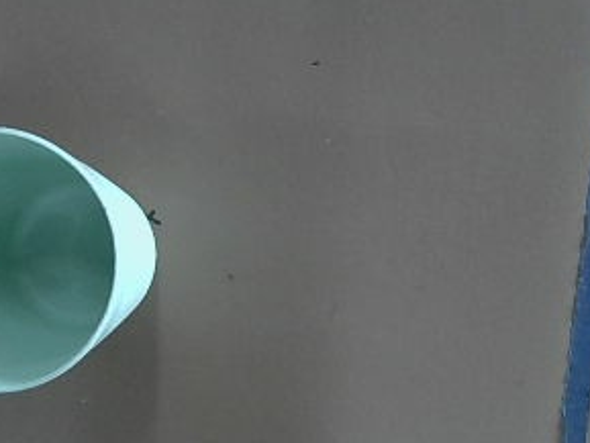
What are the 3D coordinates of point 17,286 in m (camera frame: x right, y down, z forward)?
(-0.104, 0.025, 0.355)

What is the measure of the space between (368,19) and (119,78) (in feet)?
0.313

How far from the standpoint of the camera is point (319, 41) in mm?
351

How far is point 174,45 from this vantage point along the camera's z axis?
35.7 cm

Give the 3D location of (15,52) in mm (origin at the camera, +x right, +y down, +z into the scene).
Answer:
(-105, -64, 362)

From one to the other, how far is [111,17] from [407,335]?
6.39 inches

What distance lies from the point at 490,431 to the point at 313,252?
0.307 ft

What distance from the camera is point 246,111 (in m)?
0.354

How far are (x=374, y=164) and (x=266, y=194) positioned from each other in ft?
0.137

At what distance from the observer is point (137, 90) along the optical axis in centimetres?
35.8

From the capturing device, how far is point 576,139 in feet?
1.124

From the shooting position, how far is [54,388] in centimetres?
36.1

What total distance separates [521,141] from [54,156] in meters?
0.165

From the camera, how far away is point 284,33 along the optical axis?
0.353 metres

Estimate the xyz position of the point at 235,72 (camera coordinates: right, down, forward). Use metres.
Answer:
(-0.022, -0.055, 0.354)

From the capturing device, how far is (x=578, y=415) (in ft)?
1.122

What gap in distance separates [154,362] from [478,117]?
0.498 feet

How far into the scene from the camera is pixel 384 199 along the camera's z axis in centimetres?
34.9
